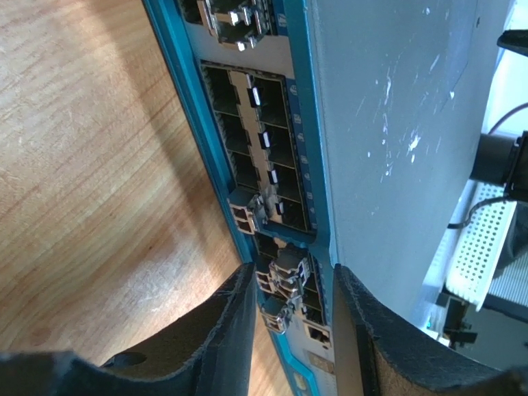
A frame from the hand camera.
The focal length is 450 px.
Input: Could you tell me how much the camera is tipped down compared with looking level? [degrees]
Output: 30
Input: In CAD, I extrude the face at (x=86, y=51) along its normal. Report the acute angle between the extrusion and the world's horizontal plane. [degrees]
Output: 90
